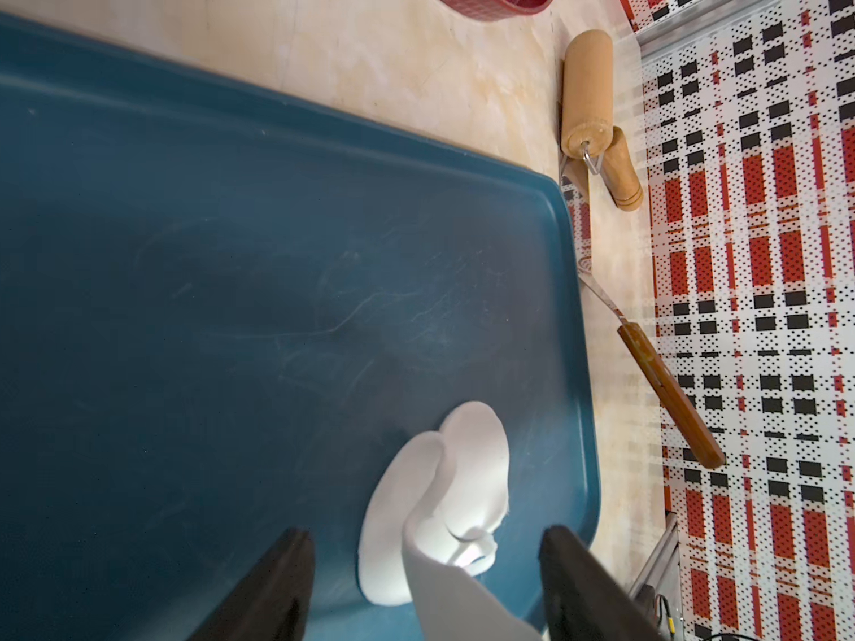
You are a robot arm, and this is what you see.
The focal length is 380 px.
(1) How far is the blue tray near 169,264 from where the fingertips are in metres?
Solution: 0.097
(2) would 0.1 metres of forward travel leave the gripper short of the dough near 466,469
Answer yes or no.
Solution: no
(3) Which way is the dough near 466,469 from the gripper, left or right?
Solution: right
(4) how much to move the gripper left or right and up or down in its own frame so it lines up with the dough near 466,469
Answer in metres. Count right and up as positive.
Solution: [0.022, -0.053]
